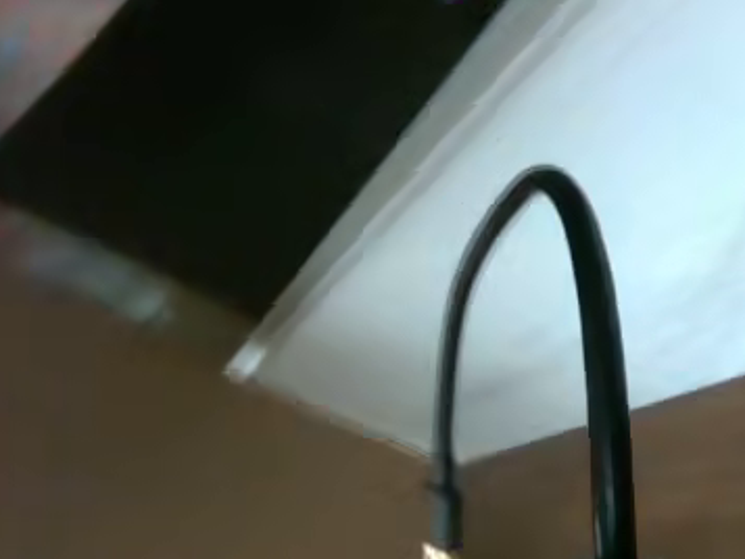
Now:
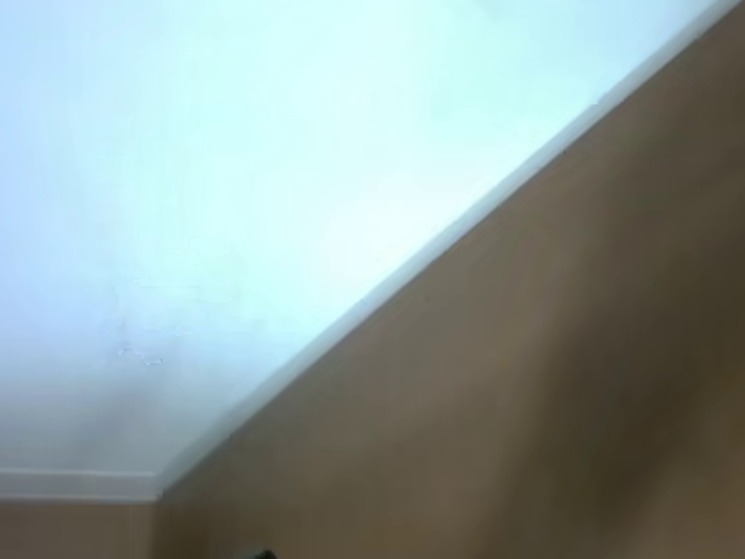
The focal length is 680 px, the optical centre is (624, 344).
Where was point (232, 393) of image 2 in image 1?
[559, 426]
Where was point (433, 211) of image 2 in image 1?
out of view
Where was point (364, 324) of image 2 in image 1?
[738, 405]
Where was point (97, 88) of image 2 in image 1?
[667, 149]
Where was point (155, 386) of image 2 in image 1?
[505, 402]
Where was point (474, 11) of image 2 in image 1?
out of view
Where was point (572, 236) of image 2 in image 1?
out of view
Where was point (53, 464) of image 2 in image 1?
[381, 438]
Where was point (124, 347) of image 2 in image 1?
[509, 362]
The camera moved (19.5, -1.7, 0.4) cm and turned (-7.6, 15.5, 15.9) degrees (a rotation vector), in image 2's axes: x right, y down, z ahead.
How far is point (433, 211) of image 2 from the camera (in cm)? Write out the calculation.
Match in image 1: out of view, so can't triangulate
Depth by eye ≈ 59.6 cm
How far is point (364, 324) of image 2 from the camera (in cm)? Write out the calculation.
Match in image 1: (738, 405)
Lens distortion: small
With the camera's turn undone = (738, 405) rotated by (7.6, -15.5, -15.9) degrees = (555, 307)
Parallax in x = 555 − 364 = 191 px
Pixels from centre = 555 − 624 = -69 px
Depth = (focal length × move right − pixels from centre × move ahead) ÷ parallax = (680 × 19.5 − (-69) × 0.4) ÷ 191 = (13260 − (-27.6)) ÷ 191 = 13287.6 ÷ 191 = 69.6 cm
